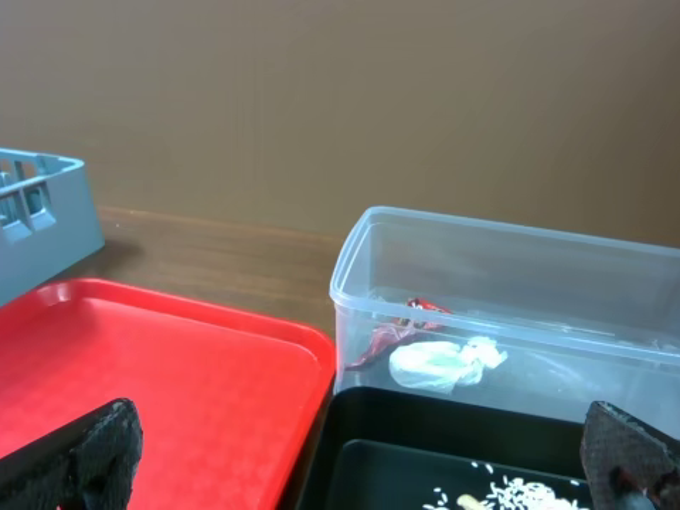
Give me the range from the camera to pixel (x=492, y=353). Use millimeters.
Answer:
283 mm
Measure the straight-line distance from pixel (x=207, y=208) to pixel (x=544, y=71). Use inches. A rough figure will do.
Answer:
18 in
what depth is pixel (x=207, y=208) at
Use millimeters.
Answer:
659 mm
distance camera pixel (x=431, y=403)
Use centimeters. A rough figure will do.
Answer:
31 cm
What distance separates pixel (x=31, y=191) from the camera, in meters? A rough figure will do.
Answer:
0.46 m
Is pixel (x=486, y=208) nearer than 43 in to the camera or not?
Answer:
yes
